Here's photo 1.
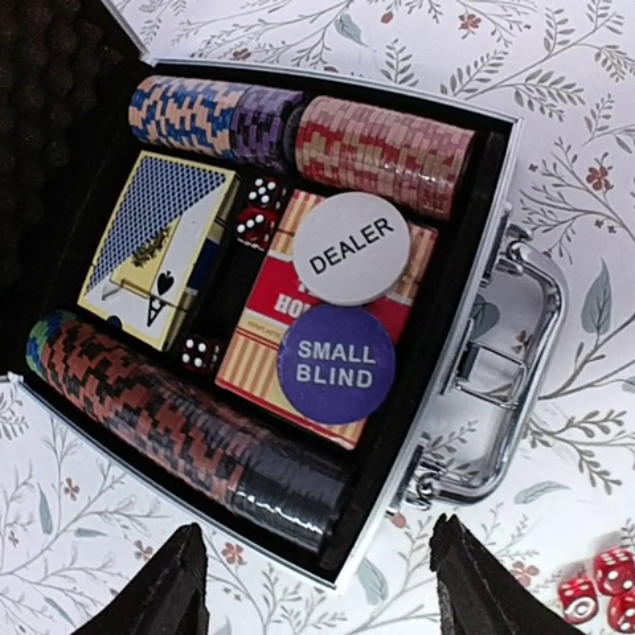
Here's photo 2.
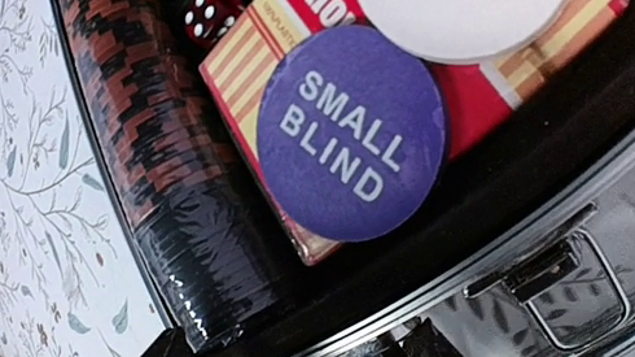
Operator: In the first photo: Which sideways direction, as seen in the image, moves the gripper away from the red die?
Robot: left
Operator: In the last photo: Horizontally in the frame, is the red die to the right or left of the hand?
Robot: left
